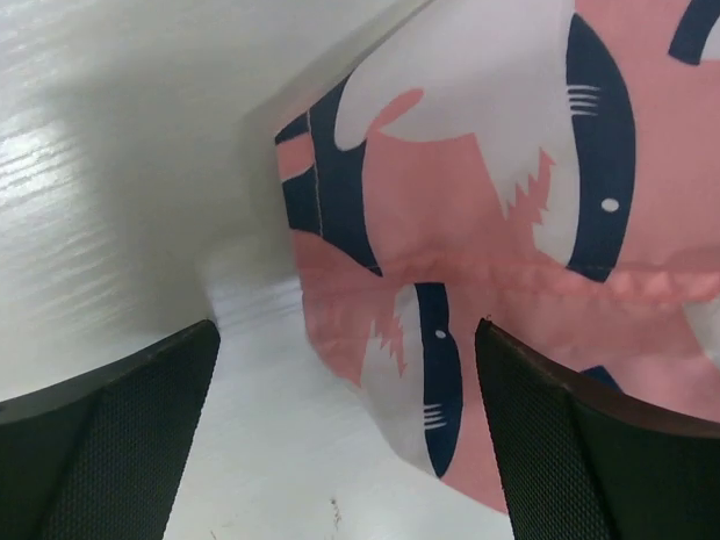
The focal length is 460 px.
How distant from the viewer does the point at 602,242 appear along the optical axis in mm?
152

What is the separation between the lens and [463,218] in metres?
0.145

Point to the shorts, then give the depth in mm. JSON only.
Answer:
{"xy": [454, 283], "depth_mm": 153}

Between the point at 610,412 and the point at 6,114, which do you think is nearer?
the point at 610,412

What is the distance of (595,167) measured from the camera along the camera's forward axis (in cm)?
14.5

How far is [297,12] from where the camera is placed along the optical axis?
0.391ft

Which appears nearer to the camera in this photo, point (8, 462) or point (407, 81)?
point (8, 462)

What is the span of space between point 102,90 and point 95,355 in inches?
3.16

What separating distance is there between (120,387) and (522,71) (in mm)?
133

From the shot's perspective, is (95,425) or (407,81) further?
(407,81)

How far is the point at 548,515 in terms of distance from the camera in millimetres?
88

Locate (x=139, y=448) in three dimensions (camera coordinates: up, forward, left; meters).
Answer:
(-0.039, 0.098, 0.048)

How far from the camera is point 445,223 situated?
145mm

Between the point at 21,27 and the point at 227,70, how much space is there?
0.045 metres

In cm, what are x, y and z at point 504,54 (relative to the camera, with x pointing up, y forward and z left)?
(6.2, 13.1, -4.2)

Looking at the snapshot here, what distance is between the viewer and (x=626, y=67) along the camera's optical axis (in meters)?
0.136

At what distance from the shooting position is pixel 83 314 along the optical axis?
5.34 inches

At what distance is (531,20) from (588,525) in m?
0.127
